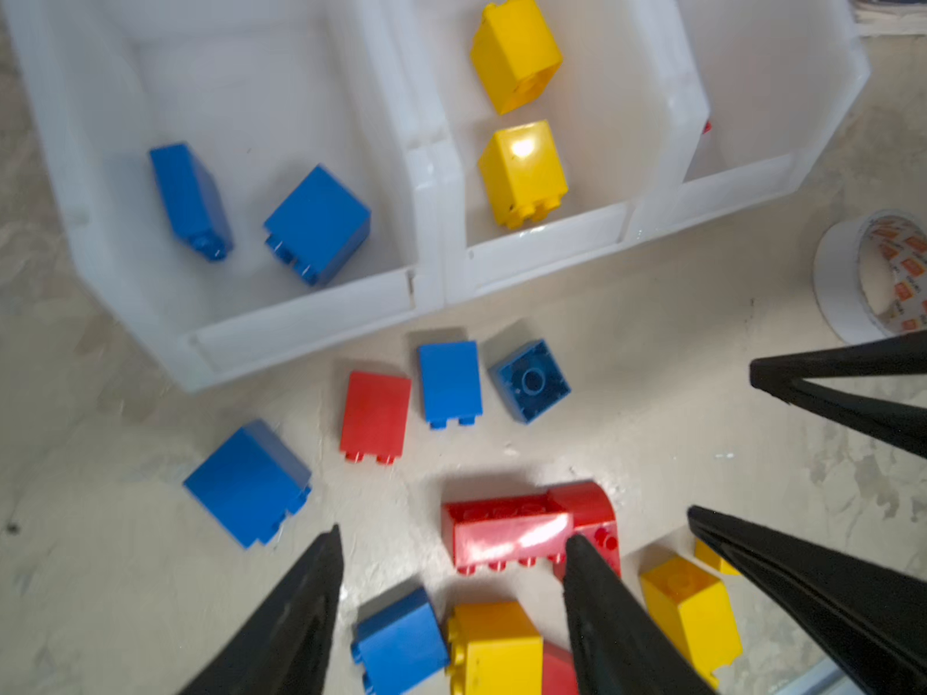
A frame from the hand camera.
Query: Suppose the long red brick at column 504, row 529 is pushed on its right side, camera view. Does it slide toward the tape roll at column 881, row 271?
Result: No
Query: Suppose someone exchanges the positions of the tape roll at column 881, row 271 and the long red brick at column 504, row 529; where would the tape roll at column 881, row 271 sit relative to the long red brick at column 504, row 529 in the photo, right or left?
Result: Left
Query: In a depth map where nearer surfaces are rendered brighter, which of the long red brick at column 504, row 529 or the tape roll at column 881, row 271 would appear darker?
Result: The tape roll
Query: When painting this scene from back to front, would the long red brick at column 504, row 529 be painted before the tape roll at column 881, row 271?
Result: No
